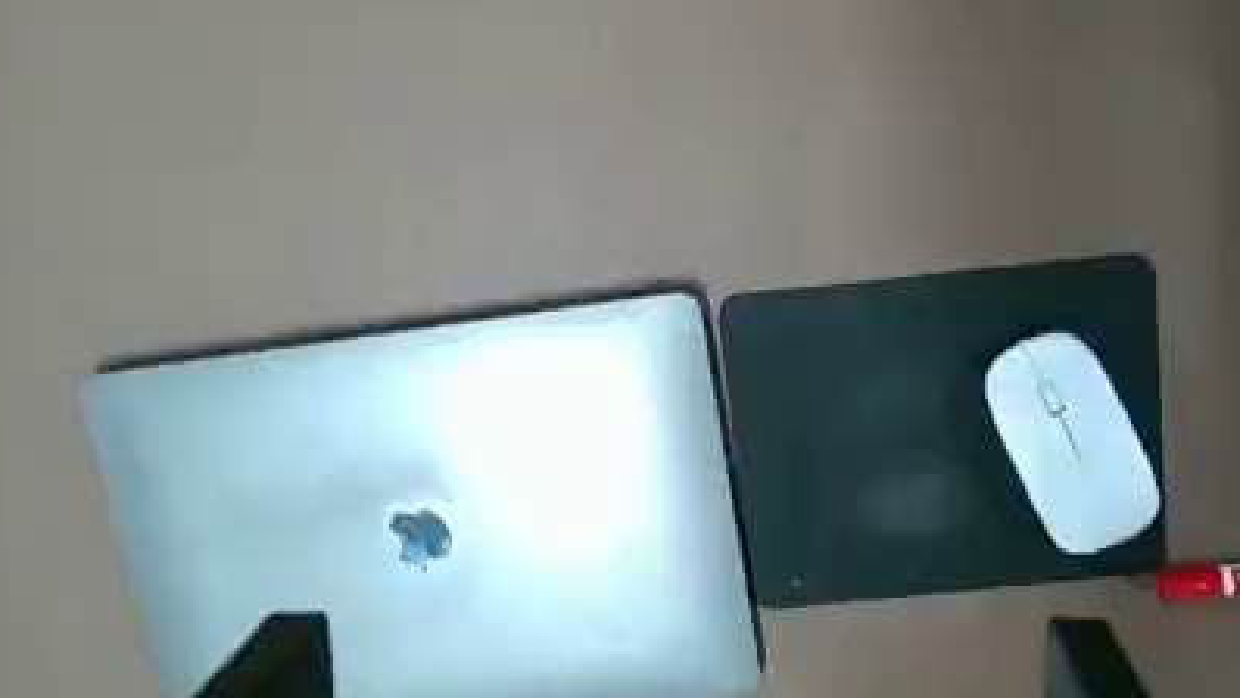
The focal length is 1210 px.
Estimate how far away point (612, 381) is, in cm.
57.5
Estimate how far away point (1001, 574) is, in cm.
59.8
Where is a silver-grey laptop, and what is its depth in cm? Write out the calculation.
Location: (496, 490)
Endpoints: (132, 574), (730, 491)
Apparent size = √((730 − 132)² + (574 − 491)²) = 604 px
Actual size ≈ 30.3 cm
Depth = focal length × actual size ÷ apparent size = 1210 × 30.3 ÷ 604 = 60.7 cm
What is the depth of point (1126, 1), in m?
0.55
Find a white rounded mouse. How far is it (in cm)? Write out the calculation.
Location: (1051, 397)
Endpoints: (1024, 339), (1117, 540)
Apparent size = √((1117 − 1024)² + (540 − 339)²) = 221 px
Actual size ≈ 10.9 cm
Depth = focal length × actual size ÷ apparent size = 1210 × 10.9 ÷ 221 = 59.7 cm
